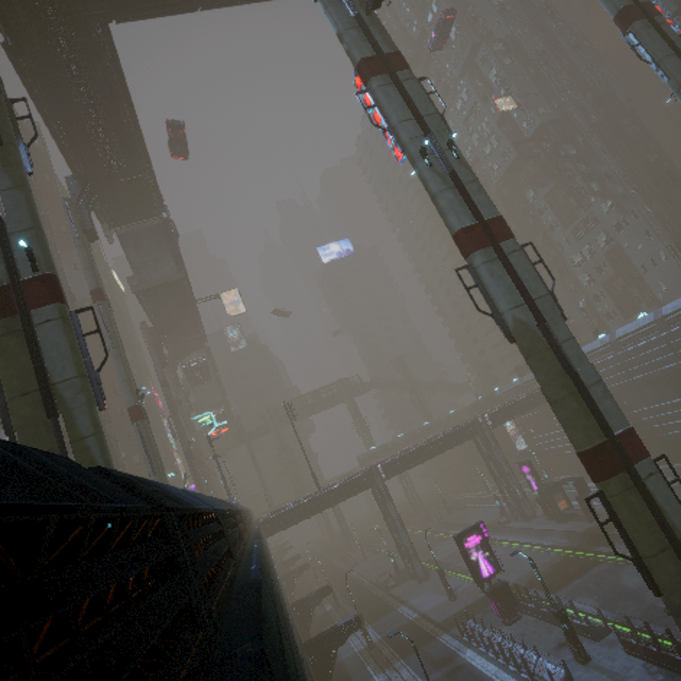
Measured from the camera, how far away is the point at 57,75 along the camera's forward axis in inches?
1104

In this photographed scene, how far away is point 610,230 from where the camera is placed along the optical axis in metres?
60.2

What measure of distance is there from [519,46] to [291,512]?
217 ft

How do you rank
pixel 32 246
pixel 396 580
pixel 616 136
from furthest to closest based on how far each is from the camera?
pixel 616 136 > pixel 396 580 > pixel 32 246

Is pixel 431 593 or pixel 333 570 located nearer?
pixel 431 593

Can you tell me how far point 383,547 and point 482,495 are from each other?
18.3 metres

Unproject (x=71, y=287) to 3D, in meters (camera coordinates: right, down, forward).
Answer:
(-34.83, -6.88, 59.37)

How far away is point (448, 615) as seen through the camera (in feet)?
116

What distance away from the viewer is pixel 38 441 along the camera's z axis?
1290 cm

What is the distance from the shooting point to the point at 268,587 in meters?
9.68

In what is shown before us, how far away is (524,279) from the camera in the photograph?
57.3 ft

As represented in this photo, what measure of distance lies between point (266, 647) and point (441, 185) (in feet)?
56.7

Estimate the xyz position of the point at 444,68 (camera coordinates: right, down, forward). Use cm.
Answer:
(1739, -4548, 7772)

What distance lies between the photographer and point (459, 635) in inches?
1232

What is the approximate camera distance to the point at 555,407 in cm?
1618

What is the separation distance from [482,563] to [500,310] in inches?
830

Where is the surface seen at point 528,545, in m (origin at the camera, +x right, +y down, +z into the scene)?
(18.24, 19.99, 45.26)

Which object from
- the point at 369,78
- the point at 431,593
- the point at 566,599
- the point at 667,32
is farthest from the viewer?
the point at 431,593

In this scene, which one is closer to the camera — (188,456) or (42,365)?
(42,365)

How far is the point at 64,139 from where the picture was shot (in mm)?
32394

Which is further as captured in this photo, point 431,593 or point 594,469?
point 431,593

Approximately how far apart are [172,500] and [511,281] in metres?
14.7

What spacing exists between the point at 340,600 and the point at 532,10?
270ft
